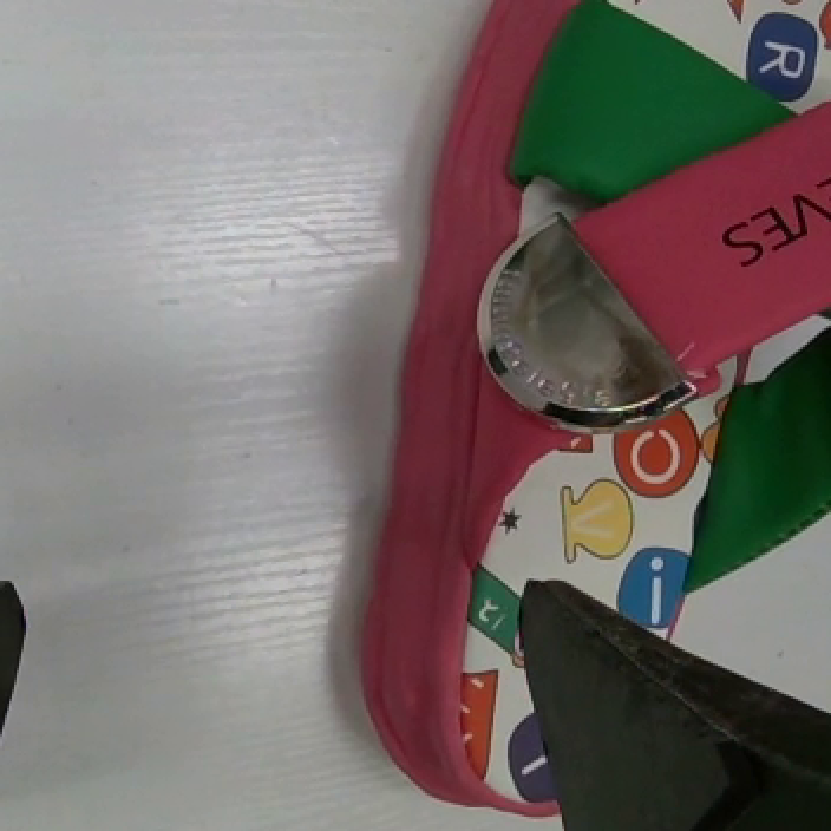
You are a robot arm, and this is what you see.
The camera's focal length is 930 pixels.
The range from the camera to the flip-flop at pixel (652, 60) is 209 mm.
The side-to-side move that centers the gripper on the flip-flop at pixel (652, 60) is 86 mm right.
